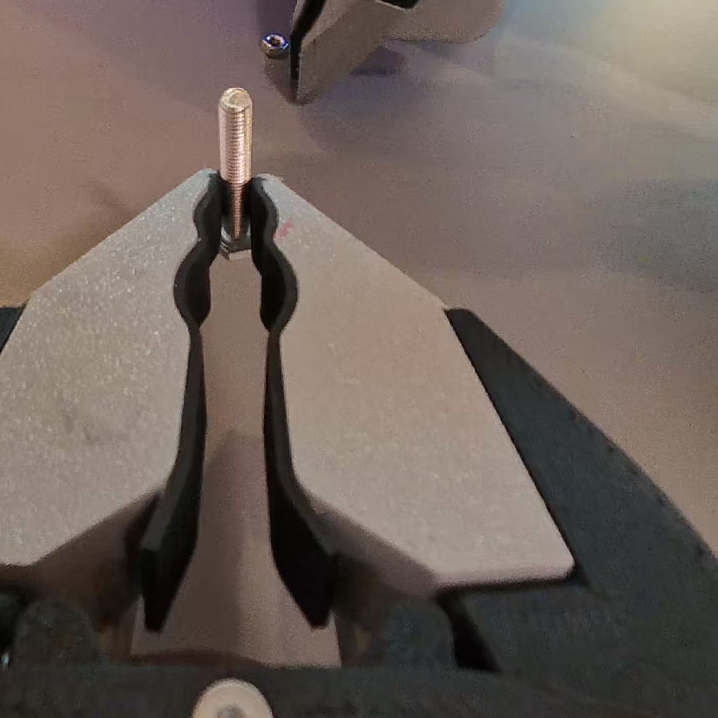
Need depth of the point at (173, 296) from the camera. A rough figure will do.
=> about 9 centimeters
how far between the point at (379, 515) and the bolt at (234, 132)
A rough figure will do.
=> about 8 centimeters
Please report the distance between the lens and the point at (51, 250). A rough figure will do.
=> about 20 centimeters
